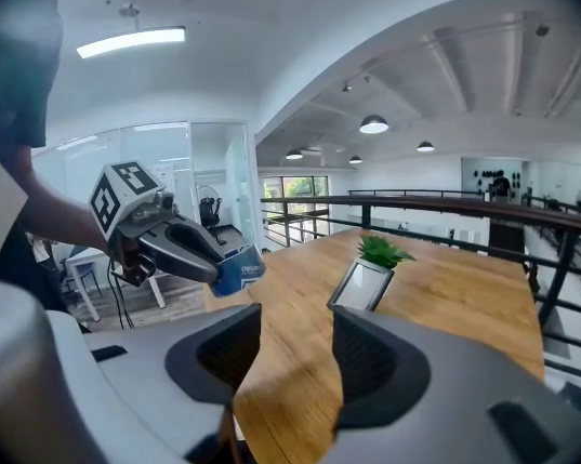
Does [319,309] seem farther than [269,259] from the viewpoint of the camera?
No

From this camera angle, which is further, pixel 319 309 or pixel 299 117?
pixel 299 117

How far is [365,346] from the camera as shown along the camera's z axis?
0.068 m

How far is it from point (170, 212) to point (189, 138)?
8.787 ft

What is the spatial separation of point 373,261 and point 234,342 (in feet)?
1.272

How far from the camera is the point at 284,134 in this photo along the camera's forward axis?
4.722m

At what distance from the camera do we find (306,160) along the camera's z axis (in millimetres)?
5315

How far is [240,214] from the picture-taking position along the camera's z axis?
348.4 cm

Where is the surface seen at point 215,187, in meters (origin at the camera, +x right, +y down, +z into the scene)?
(-2.008, -1.181, 4.112)

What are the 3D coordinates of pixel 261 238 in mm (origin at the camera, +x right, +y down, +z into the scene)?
(-536, 120, 2986)

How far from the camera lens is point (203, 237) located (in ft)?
0.718

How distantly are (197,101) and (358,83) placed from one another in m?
3.139

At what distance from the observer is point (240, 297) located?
0.466m

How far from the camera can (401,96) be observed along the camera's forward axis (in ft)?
8.915

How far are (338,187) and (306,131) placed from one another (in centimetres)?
268.1

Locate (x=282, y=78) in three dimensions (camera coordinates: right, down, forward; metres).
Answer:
(-0.110, -1.952, 1.615)

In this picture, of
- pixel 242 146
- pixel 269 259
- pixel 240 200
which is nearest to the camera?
pixel 269 259

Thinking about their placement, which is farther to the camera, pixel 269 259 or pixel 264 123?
pixel 264 123

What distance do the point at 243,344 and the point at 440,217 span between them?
550.0 centimetres

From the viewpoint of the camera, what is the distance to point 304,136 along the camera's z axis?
5.003 m

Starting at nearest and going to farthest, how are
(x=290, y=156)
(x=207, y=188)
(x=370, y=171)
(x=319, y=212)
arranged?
1. (x=207, y=188)
2. (x=290, y=156)
3. (x=370, y=171)
4. (x=319, y=212)

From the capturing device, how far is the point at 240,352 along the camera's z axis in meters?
0.078

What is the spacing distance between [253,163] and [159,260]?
110.02 inches
